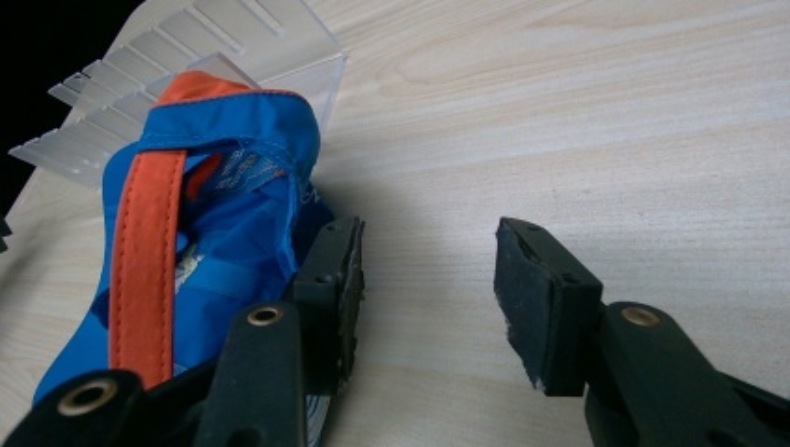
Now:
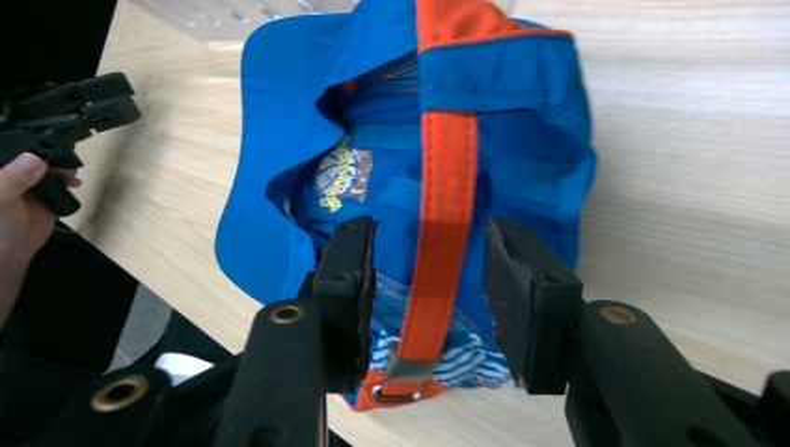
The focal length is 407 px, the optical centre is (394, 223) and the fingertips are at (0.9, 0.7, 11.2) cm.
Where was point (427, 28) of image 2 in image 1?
[161, 96]
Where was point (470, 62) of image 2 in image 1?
[190, 114]
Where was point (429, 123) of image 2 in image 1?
[137, 162]
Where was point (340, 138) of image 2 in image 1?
[184, 247]
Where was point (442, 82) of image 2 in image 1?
[160, 131]
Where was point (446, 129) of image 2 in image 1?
[152, 165]
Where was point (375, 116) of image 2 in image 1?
[219, 222]
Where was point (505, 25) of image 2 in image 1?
[233, 89]
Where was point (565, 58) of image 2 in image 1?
[279, 107]
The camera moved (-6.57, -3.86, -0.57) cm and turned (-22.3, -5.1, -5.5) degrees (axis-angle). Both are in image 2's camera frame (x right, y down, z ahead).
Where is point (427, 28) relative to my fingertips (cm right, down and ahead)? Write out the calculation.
In image 1: (161, 96)
Lens distortion: small
Without the rotation = (161, 96) rotated by (22.3, 5.1, 5.5) degrees = (182, -128)
Disparity in x = 182 − 427 = -245 px
Pixels from centre = 182 − 394 = -212 px
Depth = (focal length × move right − pixels from centre × move ahead) / disparity = (407 × (-6.57) − (-212) × (-0.57)) / (-245) = (-2673.99 − 120.84) / (-245) = -2794.83 / (-245) = 11.4 cm
Right of the camera = (x − centre x) × depth / focal length = (427 − 394) × 11.4 / 407 = 0.9 cm
Down from the camera = (y − centre y) × depth / focal length = (28 − 223) × 11.4 / 407 = -5.5 cm
From the fingertips = (right, down, depth) − fingertips = (0.9, -5.5, 11.4) − (0.9, 0.7, 11.2) = (0.0, -6.2, 0.2) cm
Is that point where the fingertips would close? no
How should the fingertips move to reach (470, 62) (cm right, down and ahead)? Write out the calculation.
In image 1: (190, 114)
Lens distortion: small
Without the rotation = (190, 114) rotated by (22.3, 5.1, 5.5) degrees = (217, -100)
Disparity in x = 217 − 470 = -253 px
Pixels from centre = 217 − 394 = -177 px
Depth = (focal length × move right − pixels from centre × move ahead) / disparity = (407 × (-6.57) − (-177) × (-0.57)) / (-253) = (-2673.99 − 100.89) / (-253) = -2774.88 / (-253) = 11.0 cm
Right of the camera = (x − centre x) × depth / focal length = (470 − 394) × 11.0 / 407 = 2.1 cm
Down from the camera = (y − centre y) × depth / focal length = (62 − 223) × 11.0 / 407 = -4.4 cm
From the fingertips = (right, down, depth) − fingertips = (2.1, -4.4, 11.0) − (0.9, 0.7, 11.2) = (1.2, -5.1, -0.2) cm
Is that point where the fingertips would close? no
